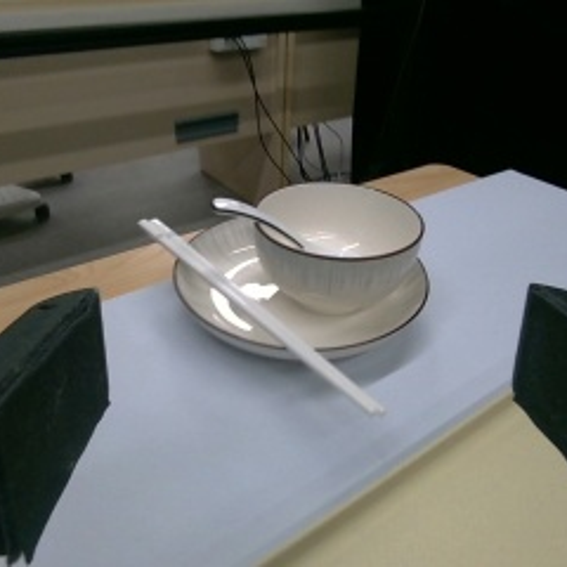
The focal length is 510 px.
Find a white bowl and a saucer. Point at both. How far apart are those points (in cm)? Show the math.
White bowl: at (362, 225), depth ≈ 37.9 cm
Saucer: at (230, 324), depth ≈ 34.0 cm
Difference across the image ≈ 11.9 cm
Depth difference = 37.9 - 34.0 = 3.9 cm
Total distance = sqrt(difference across the image^2 + depth difference^2) = sqrt(11.9^2 + 3.9^2) = 12.5 cm
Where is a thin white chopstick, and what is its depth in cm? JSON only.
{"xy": [317, 360], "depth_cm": 27.7}
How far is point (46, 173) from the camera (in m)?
1.32
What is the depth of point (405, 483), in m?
0.25
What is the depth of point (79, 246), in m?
1.66
